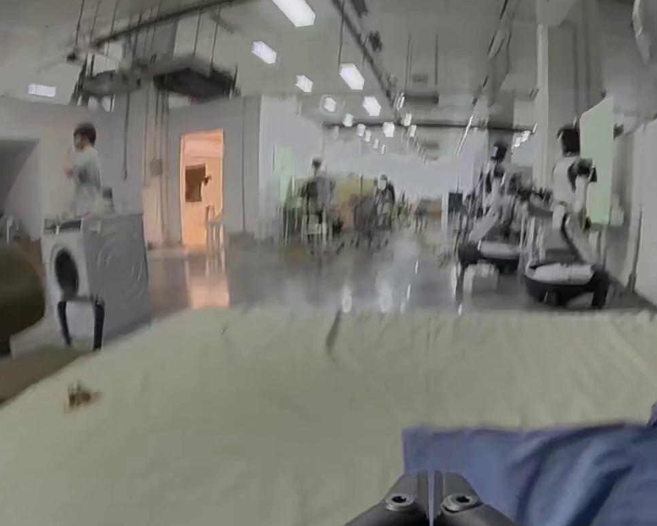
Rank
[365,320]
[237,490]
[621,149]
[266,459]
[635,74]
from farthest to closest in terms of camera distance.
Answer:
[635,74] > [621,149] > [365,320] > [266,459] > [237,490]

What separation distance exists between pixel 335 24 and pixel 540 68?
13.053 ft

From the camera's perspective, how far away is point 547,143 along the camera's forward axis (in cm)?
507.7

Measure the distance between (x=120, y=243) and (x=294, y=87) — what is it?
6310mm

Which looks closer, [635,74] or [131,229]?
[131,229]

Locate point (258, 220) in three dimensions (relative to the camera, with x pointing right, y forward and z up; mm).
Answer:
(-1390, 7542, 835)

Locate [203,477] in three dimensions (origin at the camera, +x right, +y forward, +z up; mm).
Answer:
(-192, 476, -288)

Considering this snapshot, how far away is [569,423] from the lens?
1.671 ft

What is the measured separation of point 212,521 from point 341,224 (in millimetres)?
6448

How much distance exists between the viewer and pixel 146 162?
730.1 cm

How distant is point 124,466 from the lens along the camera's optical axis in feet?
1.625

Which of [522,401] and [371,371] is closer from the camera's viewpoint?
[522,401]

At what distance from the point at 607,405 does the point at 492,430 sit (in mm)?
258

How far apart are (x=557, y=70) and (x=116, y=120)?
324.36 inches

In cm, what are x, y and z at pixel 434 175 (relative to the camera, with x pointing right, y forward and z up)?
(203.2, 731.9, 176.2)

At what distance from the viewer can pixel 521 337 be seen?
3.042ft

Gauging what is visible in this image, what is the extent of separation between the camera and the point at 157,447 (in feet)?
1.794

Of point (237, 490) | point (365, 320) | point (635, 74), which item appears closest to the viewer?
point (237, 490)

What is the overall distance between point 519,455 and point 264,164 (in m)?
7.567

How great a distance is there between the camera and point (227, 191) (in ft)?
24.902

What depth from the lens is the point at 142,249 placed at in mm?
2705

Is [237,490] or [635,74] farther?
[635,74]

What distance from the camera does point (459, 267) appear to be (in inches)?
171.25
